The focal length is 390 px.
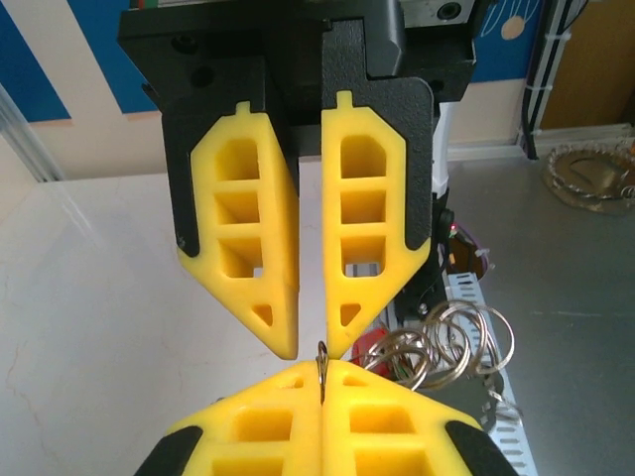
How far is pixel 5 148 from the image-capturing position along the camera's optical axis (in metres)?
0.793

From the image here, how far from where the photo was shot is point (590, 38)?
828mm

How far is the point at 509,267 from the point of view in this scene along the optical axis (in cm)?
55.7

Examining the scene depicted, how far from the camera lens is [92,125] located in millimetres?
801

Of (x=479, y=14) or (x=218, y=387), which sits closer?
(x=479, y=14)

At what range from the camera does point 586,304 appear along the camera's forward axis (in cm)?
50.0

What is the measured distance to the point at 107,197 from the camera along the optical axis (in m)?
0.794

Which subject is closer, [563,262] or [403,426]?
[403,426]

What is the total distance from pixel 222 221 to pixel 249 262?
15mm

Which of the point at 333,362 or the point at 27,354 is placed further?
the point at 27,354

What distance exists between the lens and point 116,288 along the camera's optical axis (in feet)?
2.020

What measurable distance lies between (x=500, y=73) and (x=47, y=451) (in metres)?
0.869

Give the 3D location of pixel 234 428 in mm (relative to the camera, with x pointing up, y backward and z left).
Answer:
(-33, -67, 14)

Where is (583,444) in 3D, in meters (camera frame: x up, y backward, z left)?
(-0.210, -0.391, -0.269)

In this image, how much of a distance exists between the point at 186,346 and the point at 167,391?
6.2cm

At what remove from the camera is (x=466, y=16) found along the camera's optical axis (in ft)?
0.334

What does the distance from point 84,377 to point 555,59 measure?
2.824 ft
